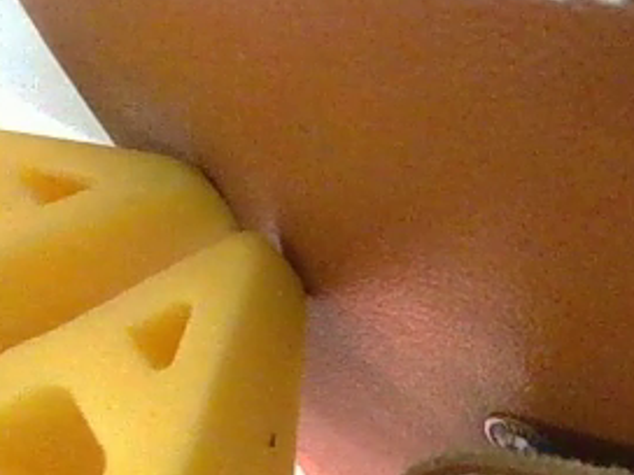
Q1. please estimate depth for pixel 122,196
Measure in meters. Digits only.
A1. 0.092

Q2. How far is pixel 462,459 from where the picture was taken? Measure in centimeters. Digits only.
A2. 7.8

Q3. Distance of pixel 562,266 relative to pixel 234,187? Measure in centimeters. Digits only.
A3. 4.0

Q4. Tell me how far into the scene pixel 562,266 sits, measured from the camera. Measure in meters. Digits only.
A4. 0.063

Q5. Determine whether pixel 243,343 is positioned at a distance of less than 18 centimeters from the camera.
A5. yes

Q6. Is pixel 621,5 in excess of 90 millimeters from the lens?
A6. no

